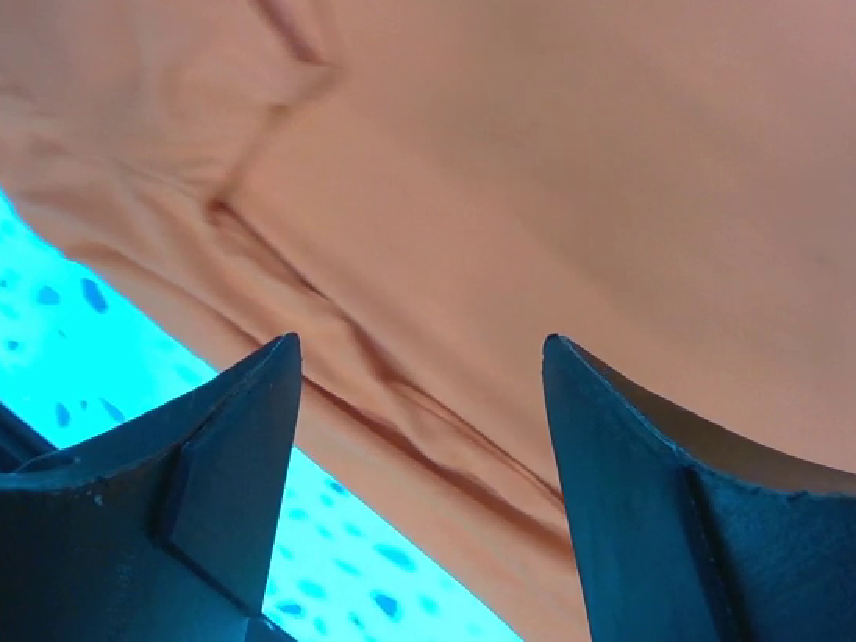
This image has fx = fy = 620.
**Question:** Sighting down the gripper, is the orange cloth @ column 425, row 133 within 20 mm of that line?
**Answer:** yep

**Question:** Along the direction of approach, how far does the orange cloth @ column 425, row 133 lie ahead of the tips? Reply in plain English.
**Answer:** To be level with the orange cloth @ column 425, row 133, the gripper must still advance 9.6 cm.

